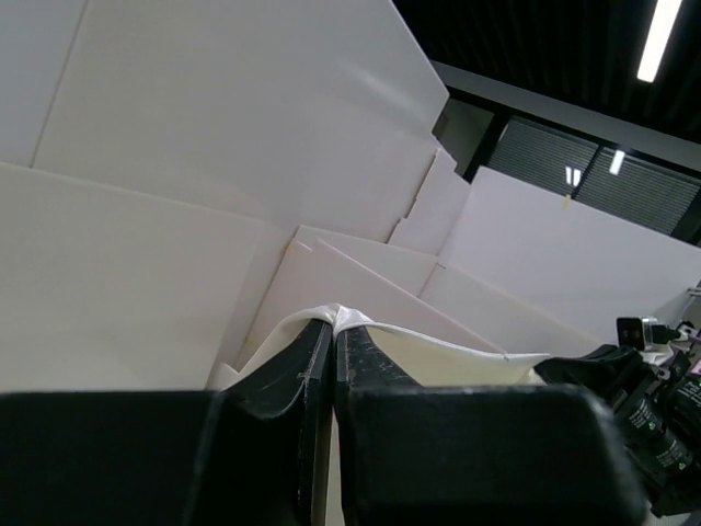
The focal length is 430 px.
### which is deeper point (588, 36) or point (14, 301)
point (588, 36)

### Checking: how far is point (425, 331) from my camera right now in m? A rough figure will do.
1.0 meters

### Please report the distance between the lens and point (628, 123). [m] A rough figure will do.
3.9 meters

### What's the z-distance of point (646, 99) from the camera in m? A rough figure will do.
3.6 meters

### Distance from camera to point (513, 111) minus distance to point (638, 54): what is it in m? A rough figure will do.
1.2 meters

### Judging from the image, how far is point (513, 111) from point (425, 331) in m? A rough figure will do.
4.0 meters

